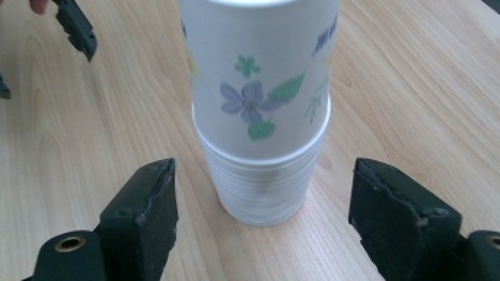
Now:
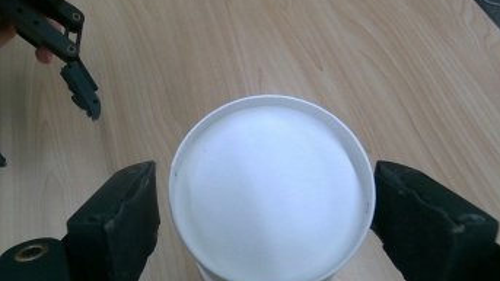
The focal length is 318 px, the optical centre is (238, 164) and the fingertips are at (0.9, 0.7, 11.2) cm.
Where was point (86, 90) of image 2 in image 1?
[82, 25]
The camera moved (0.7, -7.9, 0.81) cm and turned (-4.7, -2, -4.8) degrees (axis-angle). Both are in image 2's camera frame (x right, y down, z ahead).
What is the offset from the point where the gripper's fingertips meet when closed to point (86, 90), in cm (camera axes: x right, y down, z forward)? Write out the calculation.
Same point in image 1: (82, 25)
Lens distortion: small
Corrected for the turn = (82, 25) rotated by (4.7, 2, 4.8) degrees = (103, -17)
Shift in y = -17 - 90 = -107 px
Pixels from centre = -17 - 164 = -181 px
Depth = (focal length * move down - pixels from centre * move ahead) / shift = (318 * (-7.9) - (-181) * 0.81) / (-107) = (-2512.2 - (-146.61)) / (-107) = -2365.59 / (-107) = 22.1 cm
Right of the camera = (x - centre x) * depth / focal length = (86 - 238) * 22.1 / 318 = -10.6 cm
Down from the camera = (y - centre y) * depth / focal length = (90 - 164) * 22.1 / 318 = -5.1 cm
Offset = (right, down, depth) - fingertips = (-10.6, -5.1, 22.1) - (0.9, 0.7, 11.2) = (-11.5, -5.8, 10.9) cm
Would closing now pinch that exact spot? no
